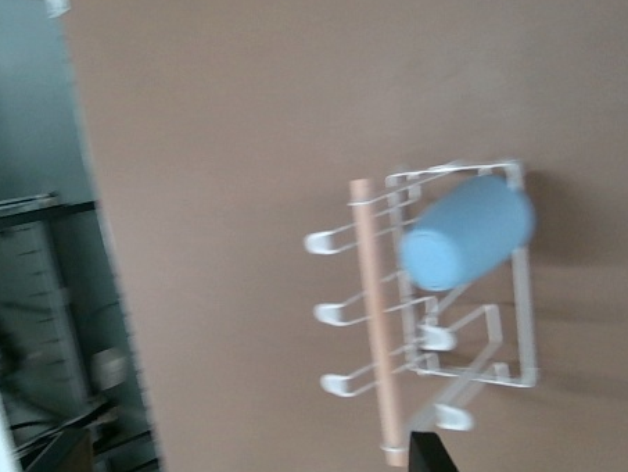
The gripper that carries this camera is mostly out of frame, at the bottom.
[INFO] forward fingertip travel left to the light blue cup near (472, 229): 25 cm
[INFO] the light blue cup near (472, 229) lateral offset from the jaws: Right 15 cm
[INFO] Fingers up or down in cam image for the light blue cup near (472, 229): Up
